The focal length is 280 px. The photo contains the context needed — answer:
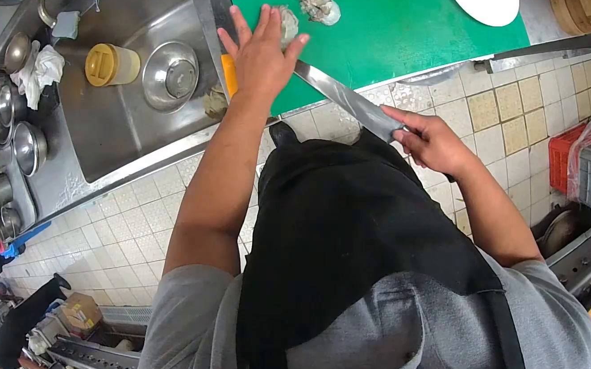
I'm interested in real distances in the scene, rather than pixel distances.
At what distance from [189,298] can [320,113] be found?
1.166 metres

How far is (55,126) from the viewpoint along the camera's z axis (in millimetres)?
567

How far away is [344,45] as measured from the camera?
1.411 feet

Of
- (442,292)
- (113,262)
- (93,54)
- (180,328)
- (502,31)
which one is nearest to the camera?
(442,292)

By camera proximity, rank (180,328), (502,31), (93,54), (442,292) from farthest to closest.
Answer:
(93,54) → (502,31) → (180,328) → (442,292)

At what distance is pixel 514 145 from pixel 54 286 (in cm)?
440.6

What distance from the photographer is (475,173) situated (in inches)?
13.06

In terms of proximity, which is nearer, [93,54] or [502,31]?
[502,31]

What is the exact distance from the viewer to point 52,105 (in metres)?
0.542

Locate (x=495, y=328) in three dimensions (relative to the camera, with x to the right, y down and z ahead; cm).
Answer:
(14.1, 10.6, 13.7)

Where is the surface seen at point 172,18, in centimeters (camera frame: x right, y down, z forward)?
(-42.0, -55.4, 73.9)

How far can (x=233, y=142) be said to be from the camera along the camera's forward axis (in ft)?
1.150

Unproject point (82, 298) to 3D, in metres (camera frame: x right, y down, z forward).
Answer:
(-1.906, 1.076, 1.765)

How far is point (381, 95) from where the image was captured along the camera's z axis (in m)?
1.240

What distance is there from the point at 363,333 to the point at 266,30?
42.2 cm

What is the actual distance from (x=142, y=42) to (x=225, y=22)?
1.841 ft

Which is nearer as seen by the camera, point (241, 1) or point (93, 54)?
point (241, 1)

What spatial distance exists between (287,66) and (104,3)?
0.847 m

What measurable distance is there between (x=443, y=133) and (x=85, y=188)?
2.859 ft

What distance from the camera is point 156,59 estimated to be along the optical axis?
0.748 meters

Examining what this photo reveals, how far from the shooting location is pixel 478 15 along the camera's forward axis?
363mm

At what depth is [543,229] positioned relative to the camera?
1.220 metres

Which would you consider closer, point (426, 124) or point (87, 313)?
point (426, 124)
